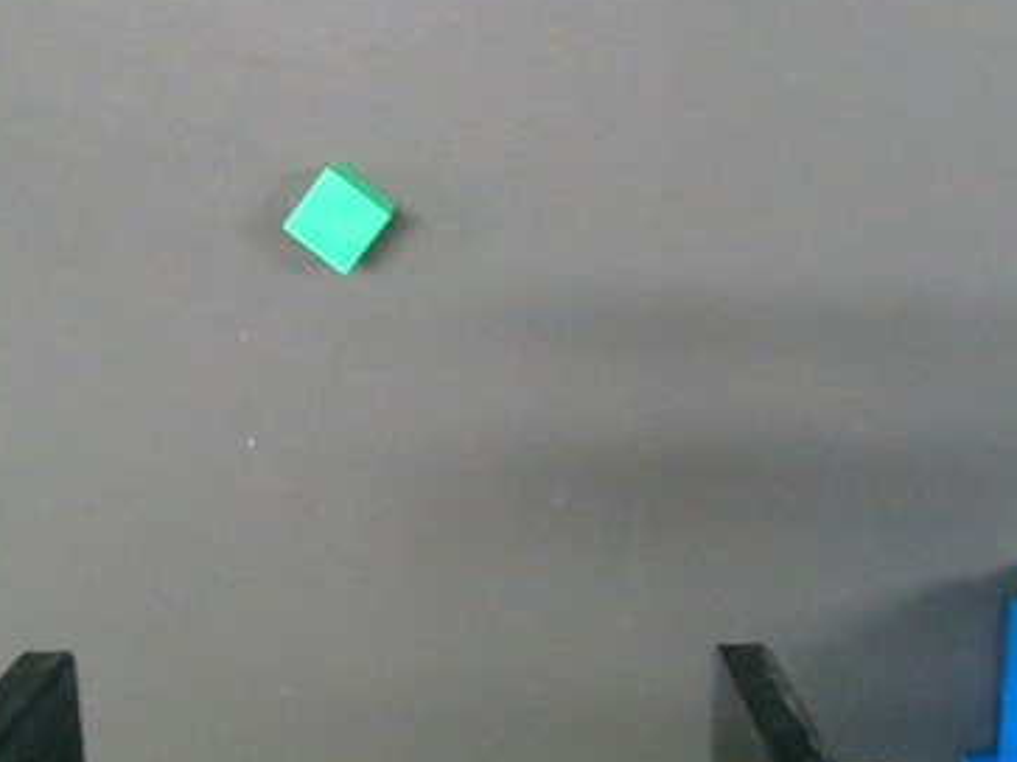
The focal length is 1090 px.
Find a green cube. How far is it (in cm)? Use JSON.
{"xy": [337, 219], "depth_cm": 49.5}
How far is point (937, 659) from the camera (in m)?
0.57
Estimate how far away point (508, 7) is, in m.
0.50
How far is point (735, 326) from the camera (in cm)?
53.3
